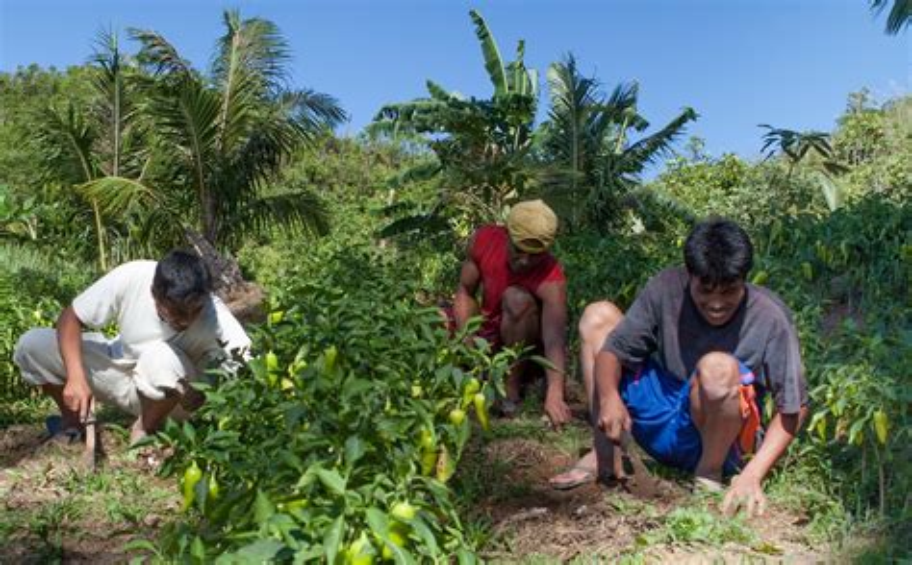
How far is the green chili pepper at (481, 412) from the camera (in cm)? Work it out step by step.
Edges: (479, 392), (484, 428)
Real size ≈ 10.1 cm
Size in pixels = √((484 - 479)² + (428 - 392)²) = 36 px
Focal length ≈ 1030 px
Distance from the camera = focal length · real size / size in pixels = 1030 · 10.1 / 36 = 289.0 cm
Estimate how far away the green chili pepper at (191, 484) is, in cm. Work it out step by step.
Edges: (197, 463), (183, 505)
Real size ≈ 10.1 cm
Size in pixels = √((197 - 183)² + (505 - 463)²) = 44 px
Distance from the camera = focal length · real size / size in pixels = 1030 · 10.1 / 44 = 236.4 cm
